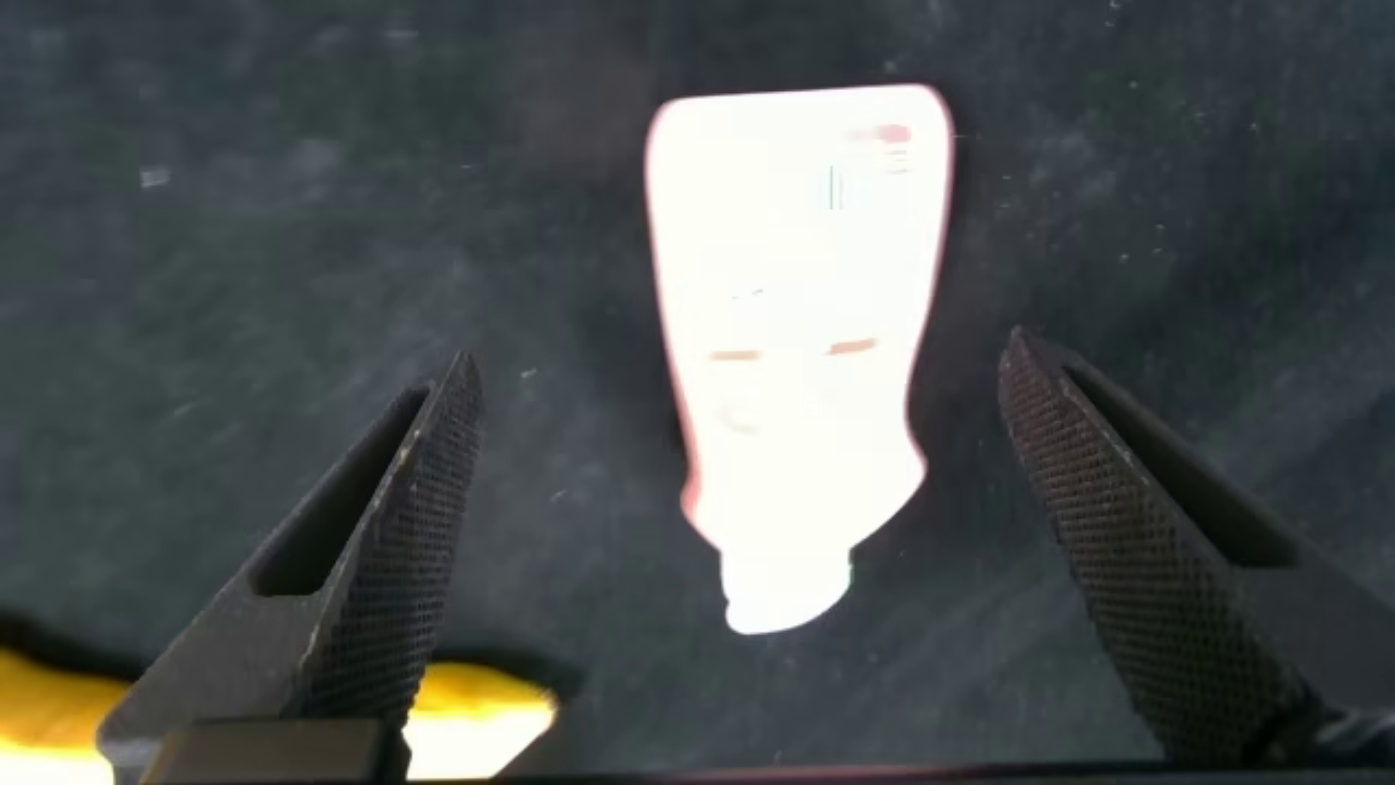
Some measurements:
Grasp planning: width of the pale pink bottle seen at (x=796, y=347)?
50 millimetres
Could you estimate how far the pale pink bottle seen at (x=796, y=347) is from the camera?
130 millimetres
